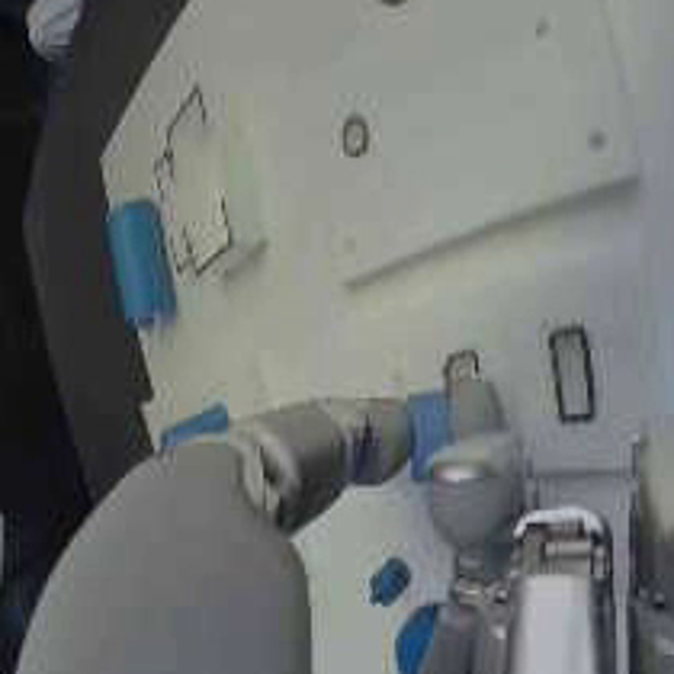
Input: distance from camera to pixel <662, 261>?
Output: About 10.1 cm.
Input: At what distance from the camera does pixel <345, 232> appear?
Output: About 17.2 cm.
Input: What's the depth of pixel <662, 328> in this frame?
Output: About 10.3 cm.
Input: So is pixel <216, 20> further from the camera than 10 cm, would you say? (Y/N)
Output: Y.
